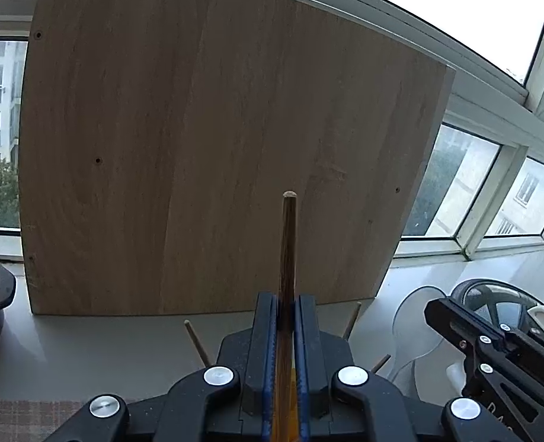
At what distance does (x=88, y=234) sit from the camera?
37.2 cm

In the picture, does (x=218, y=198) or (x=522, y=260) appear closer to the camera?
(x=218, y=198)

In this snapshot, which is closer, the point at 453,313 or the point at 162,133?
the point at 453,313

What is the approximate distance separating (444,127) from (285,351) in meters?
0.700

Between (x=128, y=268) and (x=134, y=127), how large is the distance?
0.169 meters

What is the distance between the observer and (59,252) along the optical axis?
366mm

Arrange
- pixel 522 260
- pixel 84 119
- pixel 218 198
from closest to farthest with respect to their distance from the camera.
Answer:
pixel 84 119 → pixel 218 198 → pixel 522 260

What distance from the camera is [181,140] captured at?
0.370 metres

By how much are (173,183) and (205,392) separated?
0.338m

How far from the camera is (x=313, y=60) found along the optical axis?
385 mm

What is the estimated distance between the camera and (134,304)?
0.439 m

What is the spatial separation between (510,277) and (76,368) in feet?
3.487

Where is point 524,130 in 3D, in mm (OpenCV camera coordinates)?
(575, -204, 671)

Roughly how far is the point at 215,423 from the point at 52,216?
0.359 meters

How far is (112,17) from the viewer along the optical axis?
28.3 cm

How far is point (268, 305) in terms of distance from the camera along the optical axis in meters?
0.111

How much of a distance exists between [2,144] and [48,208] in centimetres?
16.4

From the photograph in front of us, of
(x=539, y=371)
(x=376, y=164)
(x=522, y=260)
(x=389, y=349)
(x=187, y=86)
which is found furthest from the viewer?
(x=522, y=260)

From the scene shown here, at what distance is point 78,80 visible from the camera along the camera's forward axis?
29.8cm

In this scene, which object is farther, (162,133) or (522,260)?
(522,260)

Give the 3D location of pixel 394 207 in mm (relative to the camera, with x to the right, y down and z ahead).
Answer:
(191, -21, 547)

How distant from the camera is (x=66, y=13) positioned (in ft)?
0.859

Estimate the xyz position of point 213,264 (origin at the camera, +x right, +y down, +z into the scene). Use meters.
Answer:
(-0.074, 0.055, 0.459)
